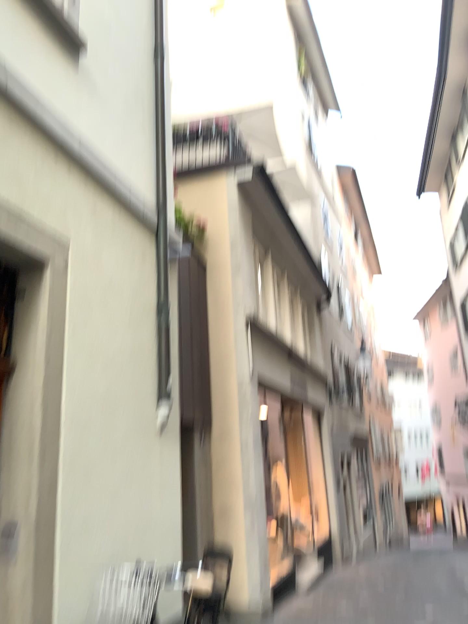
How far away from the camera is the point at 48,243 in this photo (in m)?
3.14

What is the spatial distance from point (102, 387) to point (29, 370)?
618 millimetres

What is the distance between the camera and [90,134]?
3865mm

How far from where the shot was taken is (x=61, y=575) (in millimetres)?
2822

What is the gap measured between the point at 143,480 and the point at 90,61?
3.23 meters

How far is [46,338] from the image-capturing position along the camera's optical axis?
308 centimetres

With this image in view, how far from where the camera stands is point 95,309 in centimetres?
359

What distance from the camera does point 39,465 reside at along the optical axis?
2.86 m

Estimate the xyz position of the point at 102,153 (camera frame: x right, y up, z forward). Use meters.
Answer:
(-1.02, 1.21, 4.02)

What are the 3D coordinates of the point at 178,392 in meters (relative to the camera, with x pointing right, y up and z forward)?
(-0.51, -0.73, 4.67)

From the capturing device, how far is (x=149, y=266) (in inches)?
183

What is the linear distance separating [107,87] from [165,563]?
382 cm

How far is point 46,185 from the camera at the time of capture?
3.21m

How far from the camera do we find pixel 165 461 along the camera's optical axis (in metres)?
4.36

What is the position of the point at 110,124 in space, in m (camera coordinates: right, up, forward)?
(-1.01, 1.50, 4.22)

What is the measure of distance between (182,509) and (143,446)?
0.81 m

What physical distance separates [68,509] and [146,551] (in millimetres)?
1063
